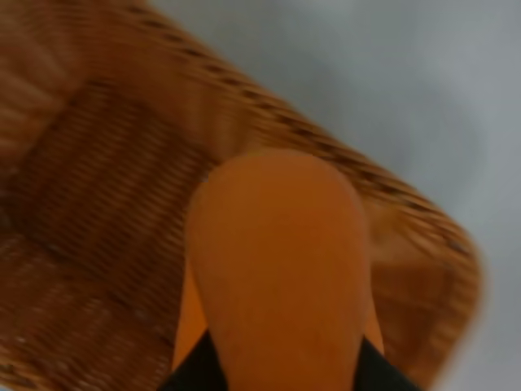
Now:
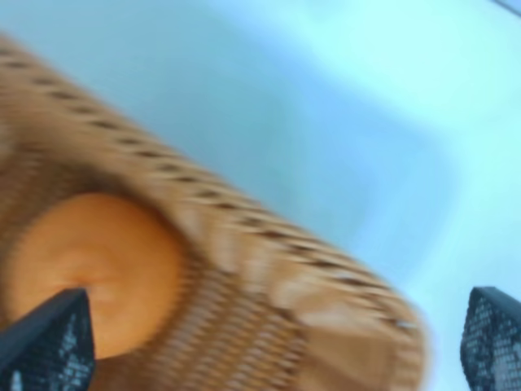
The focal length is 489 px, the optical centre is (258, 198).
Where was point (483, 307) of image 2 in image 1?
on the gripper
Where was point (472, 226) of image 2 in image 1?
out of view
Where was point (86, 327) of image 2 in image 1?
on the gripper
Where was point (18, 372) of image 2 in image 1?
on the gripper
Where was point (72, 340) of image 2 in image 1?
on the gripper
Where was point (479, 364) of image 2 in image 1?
on the gripper
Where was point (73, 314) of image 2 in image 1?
on the gripper
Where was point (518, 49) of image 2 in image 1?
out of view
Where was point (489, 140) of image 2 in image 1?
out of view
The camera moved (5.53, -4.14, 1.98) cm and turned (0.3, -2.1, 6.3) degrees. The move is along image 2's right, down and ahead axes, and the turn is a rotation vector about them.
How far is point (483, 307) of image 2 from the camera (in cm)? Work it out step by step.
Match in image 1: it moves with the camera, so can't triangulate
Estimated depth ~ 11.0 cm
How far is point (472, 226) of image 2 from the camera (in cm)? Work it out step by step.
Match in image 1: out of view, so can't triangulate
Estimated depth ~ 29.3 cm
